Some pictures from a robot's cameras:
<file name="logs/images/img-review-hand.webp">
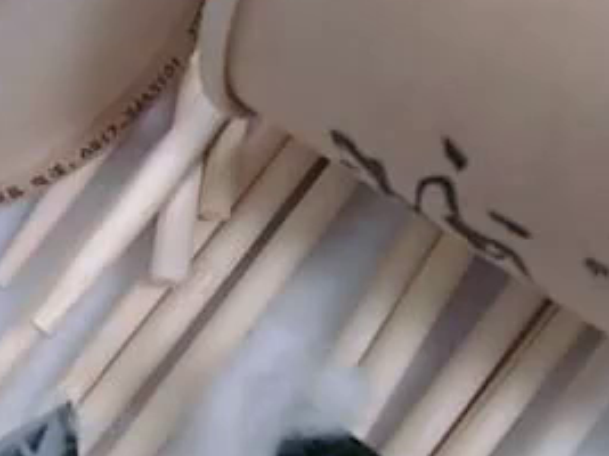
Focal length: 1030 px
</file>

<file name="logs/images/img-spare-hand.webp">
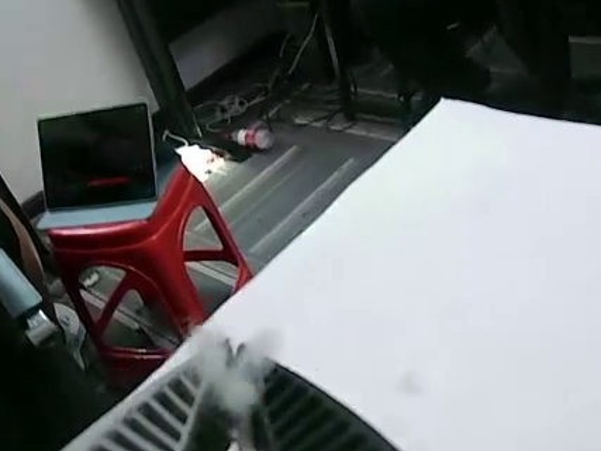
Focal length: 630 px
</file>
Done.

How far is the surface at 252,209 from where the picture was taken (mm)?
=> 1977 mm
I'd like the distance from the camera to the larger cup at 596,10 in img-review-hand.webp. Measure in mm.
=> 88 mm
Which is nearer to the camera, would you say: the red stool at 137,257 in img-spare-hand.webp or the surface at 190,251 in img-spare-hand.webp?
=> the red stool at 137,257 in img-spare-hand.webp
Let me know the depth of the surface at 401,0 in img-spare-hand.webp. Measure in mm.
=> 1633 mm
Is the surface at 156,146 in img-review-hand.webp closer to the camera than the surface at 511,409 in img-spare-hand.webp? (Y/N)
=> Y
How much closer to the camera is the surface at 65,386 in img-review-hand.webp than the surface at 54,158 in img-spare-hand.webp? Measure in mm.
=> 1158 mm
